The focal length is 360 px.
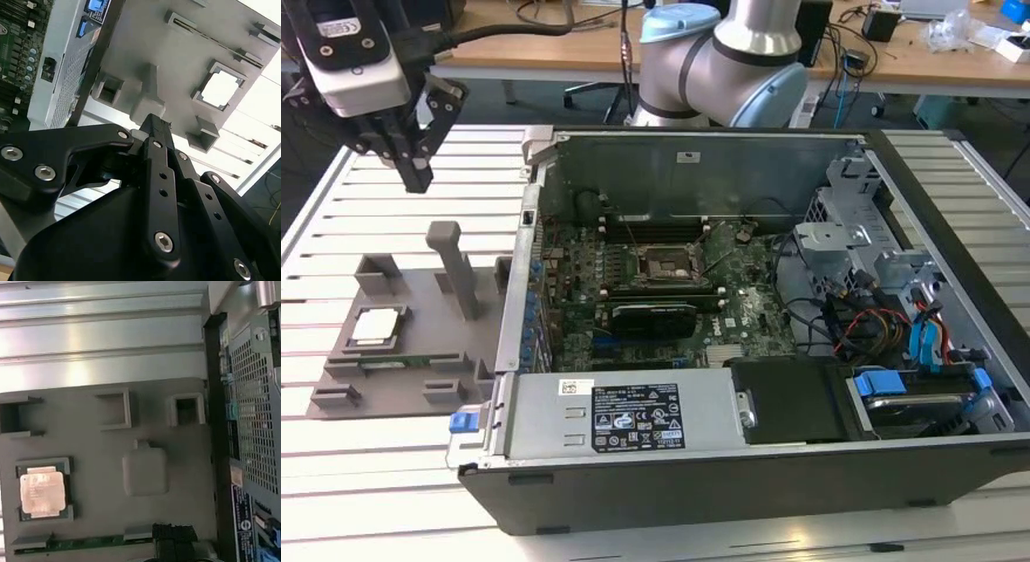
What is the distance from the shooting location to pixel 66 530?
371mm

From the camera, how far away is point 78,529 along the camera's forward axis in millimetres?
371

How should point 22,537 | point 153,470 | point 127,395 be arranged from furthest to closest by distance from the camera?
point 22,537
point 127,395
point 153,470

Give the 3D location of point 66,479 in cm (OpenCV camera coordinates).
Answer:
(-7.3, 5.8, 36.3)

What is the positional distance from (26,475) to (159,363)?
0.176 meters

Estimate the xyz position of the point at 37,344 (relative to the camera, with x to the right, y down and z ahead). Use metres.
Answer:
(-0.109, -0.081, 0.375)

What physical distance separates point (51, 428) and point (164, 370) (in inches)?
5.16

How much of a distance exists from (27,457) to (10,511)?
0.058 meters

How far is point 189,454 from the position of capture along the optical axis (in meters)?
0.370

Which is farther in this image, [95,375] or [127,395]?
[95,375]

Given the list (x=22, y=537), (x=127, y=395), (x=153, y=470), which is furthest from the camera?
(x=22, y=537)

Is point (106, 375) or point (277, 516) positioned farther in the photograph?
point (106, 375)

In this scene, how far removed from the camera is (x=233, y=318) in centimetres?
30.5

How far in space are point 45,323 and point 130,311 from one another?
0.092 m

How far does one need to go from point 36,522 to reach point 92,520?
0.055 meters

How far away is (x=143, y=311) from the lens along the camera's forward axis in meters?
0.374

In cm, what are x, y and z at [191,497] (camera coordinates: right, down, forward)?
(5.3, 7.8, 37.0)

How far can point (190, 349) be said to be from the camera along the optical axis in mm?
374

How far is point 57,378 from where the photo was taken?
1.229 ft

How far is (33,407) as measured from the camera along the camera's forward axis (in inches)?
14.55

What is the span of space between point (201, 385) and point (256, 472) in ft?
0.416

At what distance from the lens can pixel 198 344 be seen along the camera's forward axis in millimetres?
374

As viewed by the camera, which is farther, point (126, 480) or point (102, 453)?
point (102, 453)
